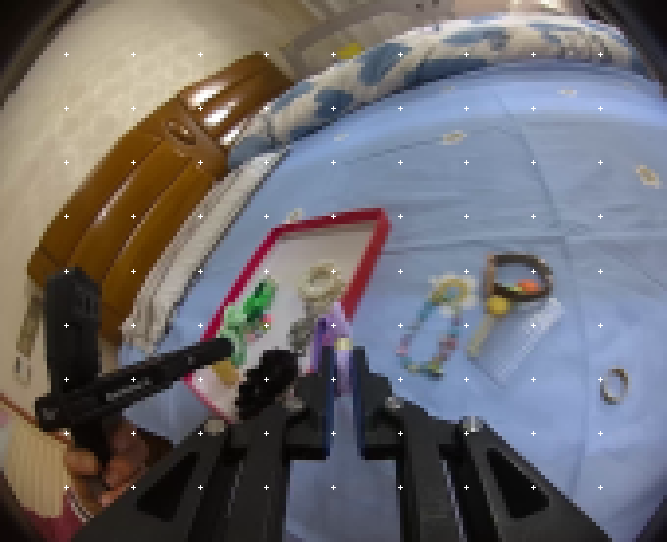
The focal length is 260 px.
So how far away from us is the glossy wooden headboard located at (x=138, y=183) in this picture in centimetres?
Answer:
72.8 centimetres
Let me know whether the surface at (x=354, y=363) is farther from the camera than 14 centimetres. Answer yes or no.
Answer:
No
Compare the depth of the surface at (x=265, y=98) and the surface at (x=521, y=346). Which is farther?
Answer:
The surface at (x=265, y=98)
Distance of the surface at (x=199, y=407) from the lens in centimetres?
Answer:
28.2 centimetres
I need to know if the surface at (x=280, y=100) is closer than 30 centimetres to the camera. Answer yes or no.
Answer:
No
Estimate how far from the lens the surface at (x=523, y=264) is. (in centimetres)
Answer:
18.1 centimetres
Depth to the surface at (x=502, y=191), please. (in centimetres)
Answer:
23.4 centimetres
